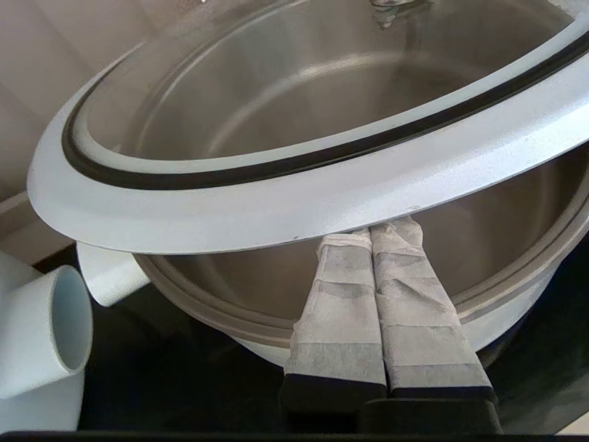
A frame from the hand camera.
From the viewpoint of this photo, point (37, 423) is 27.3 cm away.
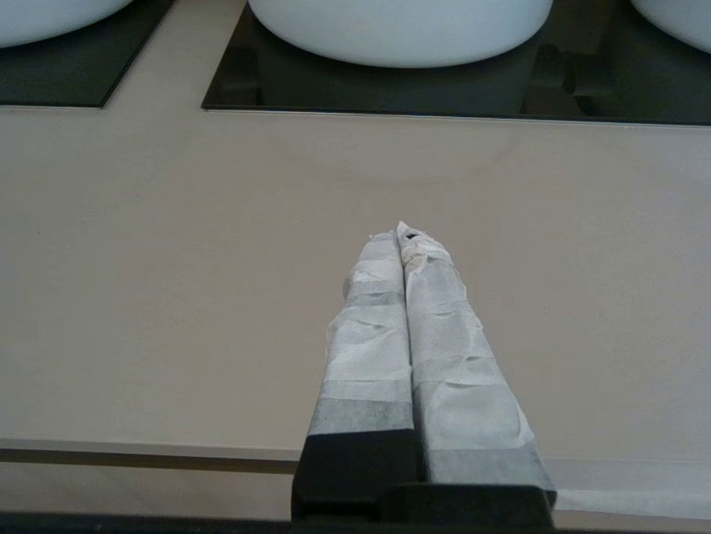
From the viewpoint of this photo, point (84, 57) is 43.4 cm away.
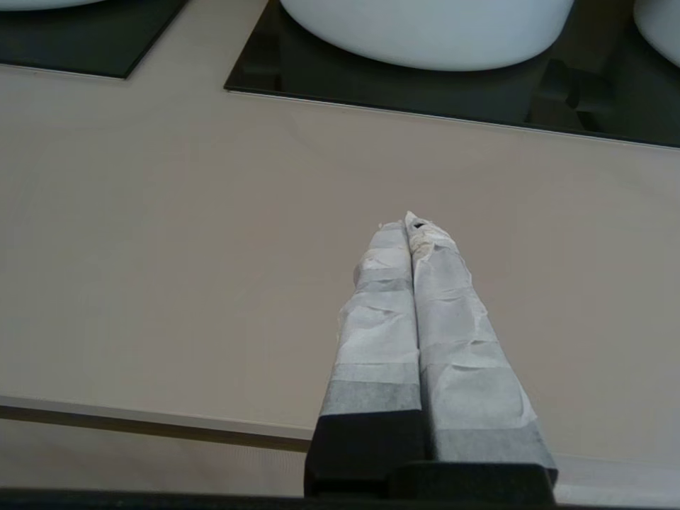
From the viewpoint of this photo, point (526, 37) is 38.9 cm away.
